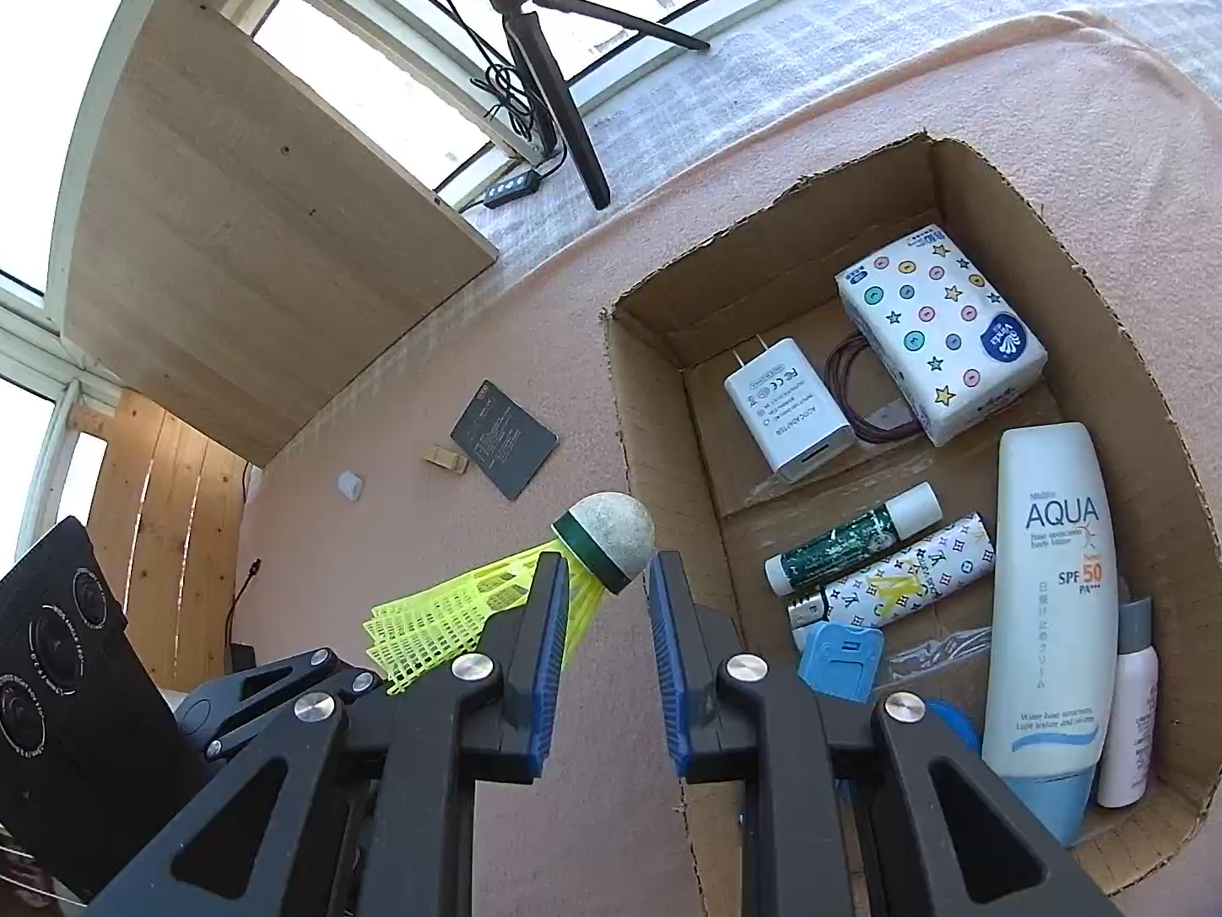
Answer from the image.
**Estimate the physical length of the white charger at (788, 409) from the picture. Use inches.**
approx. 2.0 inches

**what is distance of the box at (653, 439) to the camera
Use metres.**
approx. 0.206 metres

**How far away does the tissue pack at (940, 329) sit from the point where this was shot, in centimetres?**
approx. 15.2 centimetres

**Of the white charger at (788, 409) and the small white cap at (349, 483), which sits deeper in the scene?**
the small white cap

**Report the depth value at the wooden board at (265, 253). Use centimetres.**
approx. 39.6 centimetres

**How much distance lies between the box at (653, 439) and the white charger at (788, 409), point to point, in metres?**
approx. 0.054 metres

